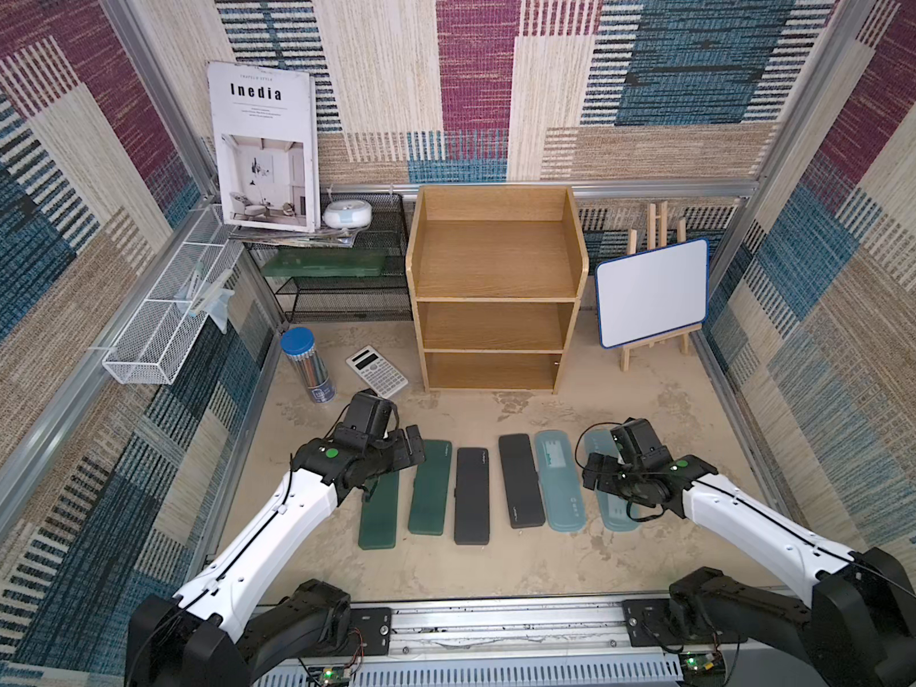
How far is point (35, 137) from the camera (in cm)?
57.3
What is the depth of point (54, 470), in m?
0.594
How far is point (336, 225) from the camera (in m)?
0.883
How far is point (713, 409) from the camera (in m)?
1.043
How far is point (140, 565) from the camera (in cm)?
74.5
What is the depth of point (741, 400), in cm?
108.0
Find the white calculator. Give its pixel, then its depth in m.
(367, 362), 1.122 m
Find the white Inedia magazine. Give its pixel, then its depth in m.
(265, 117), 0.772 m
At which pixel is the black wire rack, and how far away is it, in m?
(304, 299), 1.209 m
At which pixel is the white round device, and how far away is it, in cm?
(341, 213), 89.1 cm
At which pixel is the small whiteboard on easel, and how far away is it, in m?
(642, 296), 1.005 m
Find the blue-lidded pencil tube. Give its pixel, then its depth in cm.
(299, 342), 90.8 cm
